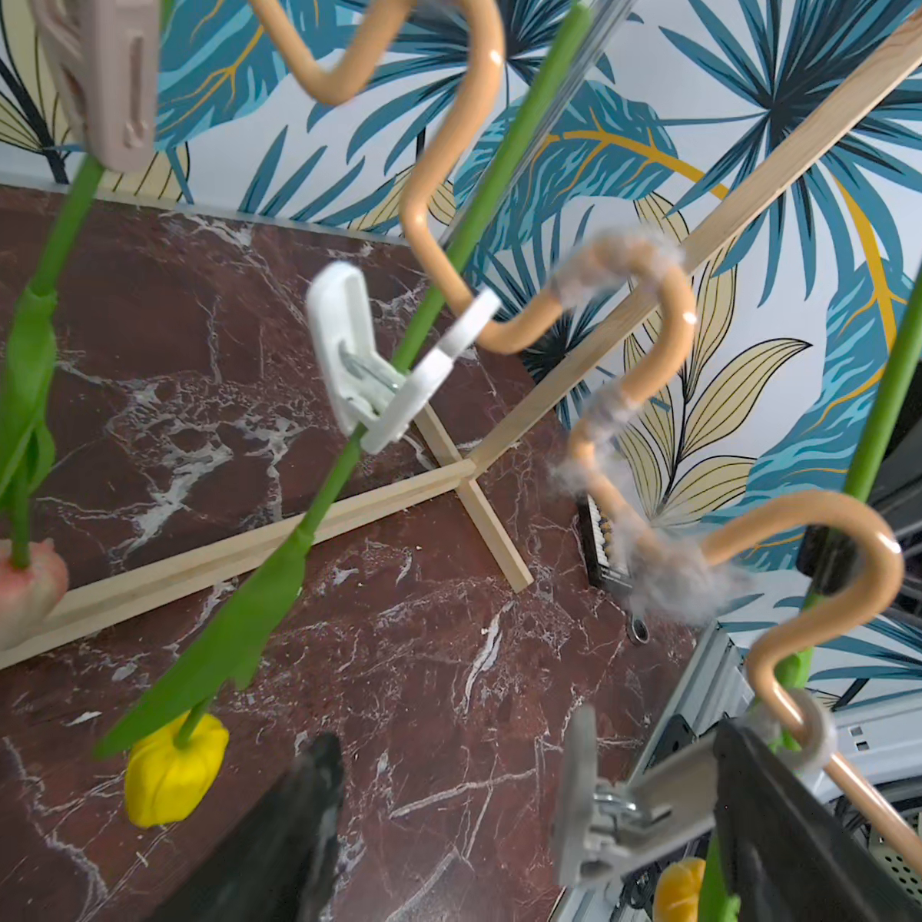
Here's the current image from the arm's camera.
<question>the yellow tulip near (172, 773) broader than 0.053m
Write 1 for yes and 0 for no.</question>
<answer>0</answer>
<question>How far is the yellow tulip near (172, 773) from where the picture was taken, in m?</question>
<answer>approx. 0.203m</answer>
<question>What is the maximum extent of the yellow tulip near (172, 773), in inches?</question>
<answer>approx. 2.1in</answer>
